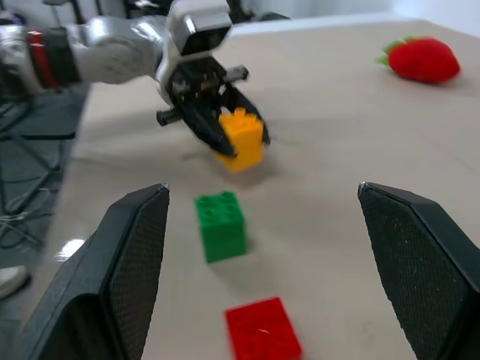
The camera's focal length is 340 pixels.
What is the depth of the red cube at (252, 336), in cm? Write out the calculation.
Actual size ≈ 3.0 cm
Endpoints: (231, 342), (292, 327)
Size in the image = sqrt((292 - 231)^2 + (342 - 327)^2) = 63 px
Distance from the camera = focal length * actual size / size in the image = 340 * 3.0 / 63 = 16.2 cm
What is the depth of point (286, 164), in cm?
33.0
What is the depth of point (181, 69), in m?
0.32
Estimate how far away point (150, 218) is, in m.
0.08
